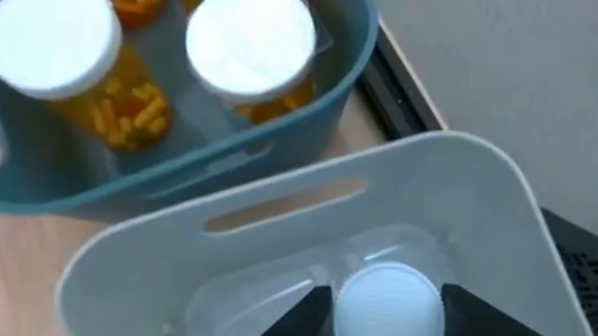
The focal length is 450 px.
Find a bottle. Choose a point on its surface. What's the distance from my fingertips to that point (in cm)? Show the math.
Where the fingertips would meet: at (383, 303), depth ≈ 10.9 cm
Bottle: at (57, 53), depth ≈ 15.2 cm
Forward = object depth - fingertip depth = 15.2 - 10.9 = 4.3 cm
Right of the fingertips ≈ -10.7 cm
Down from the fingertips ≈ -7.8 cm
Straight-line distance = √(forward² + right² + down²) = √(4.3² + (-10.7)² + (-7.8)²) = 13.9 cm
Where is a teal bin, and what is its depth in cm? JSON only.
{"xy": [60, 174], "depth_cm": 18.6}
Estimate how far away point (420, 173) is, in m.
0.147
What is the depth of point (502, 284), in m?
0.157
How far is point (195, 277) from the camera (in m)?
0.181
